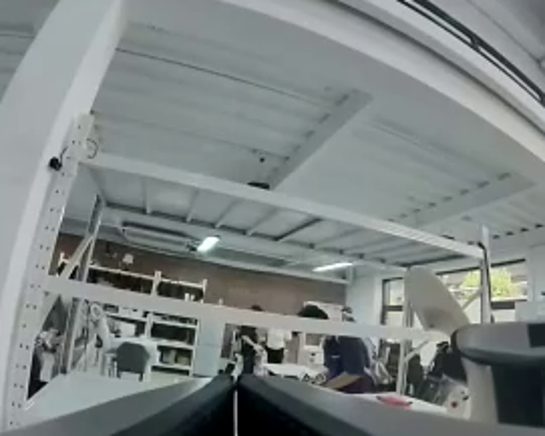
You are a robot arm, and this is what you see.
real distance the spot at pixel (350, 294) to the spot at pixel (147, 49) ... 14.9 ft
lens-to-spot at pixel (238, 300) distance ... 16.1 ft
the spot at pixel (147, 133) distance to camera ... 8.5 ft
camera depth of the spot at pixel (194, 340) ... 17.5 ft
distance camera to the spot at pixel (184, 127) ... 8.2 ft
